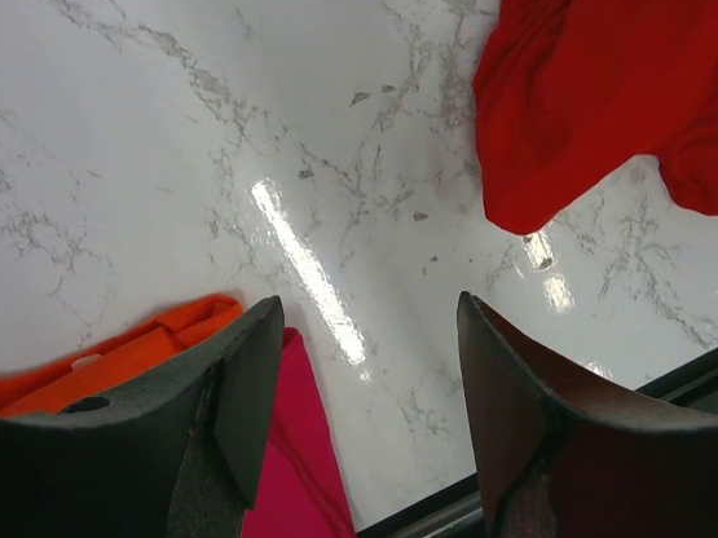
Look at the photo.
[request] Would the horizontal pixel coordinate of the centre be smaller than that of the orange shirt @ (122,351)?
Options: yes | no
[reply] no
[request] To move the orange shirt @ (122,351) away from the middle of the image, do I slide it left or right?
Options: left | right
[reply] left
